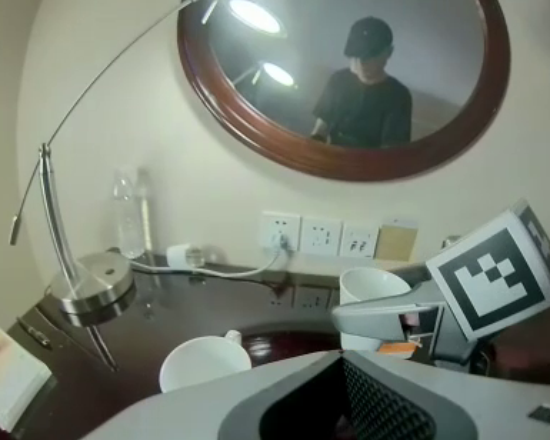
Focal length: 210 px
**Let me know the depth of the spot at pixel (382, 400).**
about 6.0 cm

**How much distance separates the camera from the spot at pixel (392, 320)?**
about 14.1 cm

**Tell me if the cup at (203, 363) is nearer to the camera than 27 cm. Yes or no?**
yes

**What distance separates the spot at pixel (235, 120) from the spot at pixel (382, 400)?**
about 48.6 cm

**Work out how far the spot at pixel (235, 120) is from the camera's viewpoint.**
about 44.2 cm

